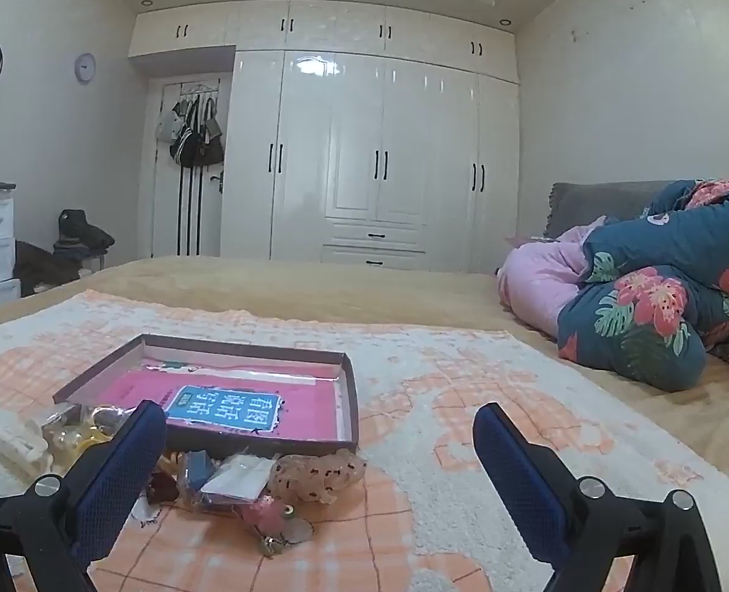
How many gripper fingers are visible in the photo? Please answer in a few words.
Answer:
Two gripper fingers
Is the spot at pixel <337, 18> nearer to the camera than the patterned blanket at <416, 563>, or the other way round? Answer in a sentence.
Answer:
That would be the patterned blanket at <416, 563>.
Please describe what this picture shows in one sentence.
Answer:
The picture shows a bedroom in which a two-fingered gripper is positioned over a bed with a patterned cover, a shallow box and a pile of small accessories, with white wardrobes in the background.
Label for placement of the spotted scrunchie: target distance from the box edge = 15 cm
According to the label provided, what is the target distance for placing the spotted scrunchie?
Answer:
The label gives a target distance of 15 cm.
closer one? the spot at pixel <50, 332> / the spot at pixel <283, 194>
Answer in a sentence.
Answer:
The spot at pixel <50, 332> is nearer.
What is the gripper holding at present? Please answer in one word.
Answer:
Nothing
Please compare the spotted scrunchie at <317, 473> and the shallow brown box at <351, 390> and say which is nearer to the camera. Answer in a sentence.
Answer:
The spotted scrunchie is closer to the camera.
